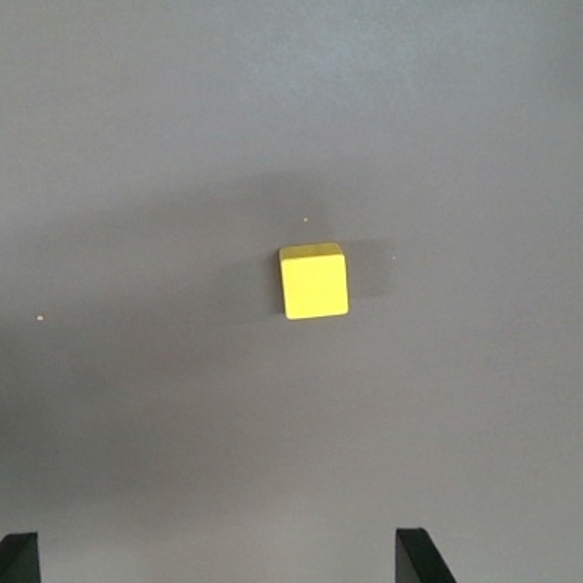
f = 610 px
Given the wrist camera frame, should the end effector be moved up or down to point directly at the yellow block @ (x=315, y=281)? up
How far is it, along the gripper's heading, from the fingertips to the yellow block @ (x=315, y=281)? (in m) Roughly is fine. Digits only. 0.31
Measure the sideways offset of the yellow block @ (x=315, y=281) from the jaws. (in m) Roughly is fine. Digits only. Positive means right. 0.06
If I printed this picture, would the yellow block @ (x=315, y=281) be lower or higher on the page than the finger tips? higher
